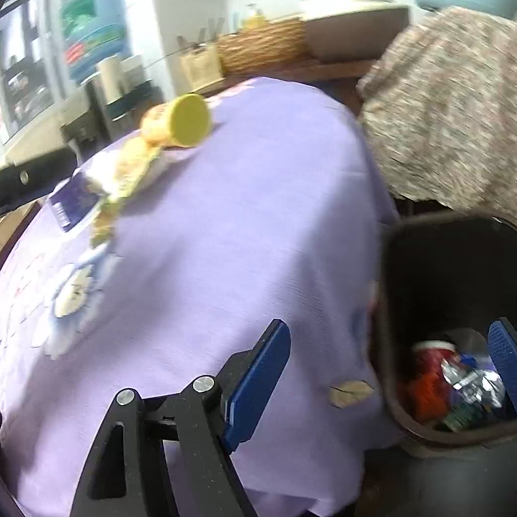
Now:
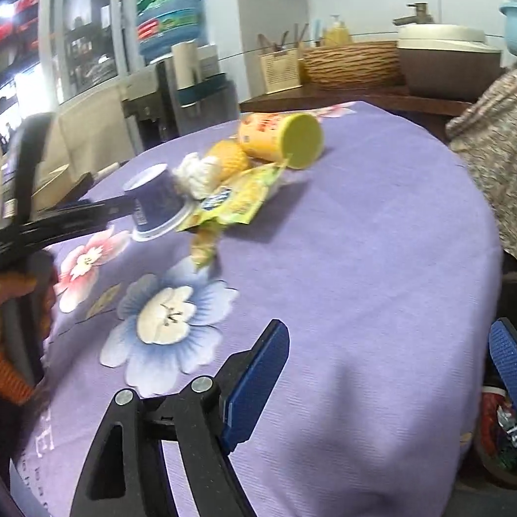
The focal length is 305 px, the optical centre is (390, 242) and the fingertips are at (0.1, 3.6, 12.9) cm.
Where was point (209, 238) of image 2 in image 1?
[109, 220]
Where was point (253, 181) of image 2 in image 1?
[144, 163]
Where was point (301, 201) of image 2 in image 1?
[186, 172]
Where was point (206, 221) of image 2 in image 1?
[105, 205]
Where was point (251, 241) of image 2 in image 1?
[141, 215]
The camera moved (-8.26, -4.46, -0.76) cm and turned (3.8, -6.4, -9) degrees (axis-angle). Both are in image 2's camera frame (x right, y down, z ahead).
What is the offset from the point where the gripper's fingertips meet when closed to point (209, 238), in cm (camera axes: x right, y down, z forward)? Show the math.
Same point in image 1: (109, 220)
Lens distortion: too large to triangulate
Estimated depth ≈ 23.9 cm
Right of the camera ≈ -16.3 cm
Down from the camera ≈ -0.4 cm
From the fingertips = (right, down, depth) - fingertips = (-16.3, -0.4, 23.9) - (0.1, 3.6, 12.9) = (-16.4, -4.0, 11.0) cm
Is that point where the fingertips would close? no
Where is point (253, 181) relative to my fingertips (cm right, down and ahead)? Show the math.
Same point in image 1: (144, 163)
Lens distortion: too large to triangulate
Estimated depth ≈ 27.2 cm
Right of the camera ≈ -13.4 cm
Down from the camera ≈ -6.0 cm
From the fingertips = (right, down, depth) - fingertips = (-13.4, -6.0, 27.2) - (0.1, 3.6, 12.9) = (-13.5, -9.6, 14.3) cm
Is that point where the fingertips would close? no
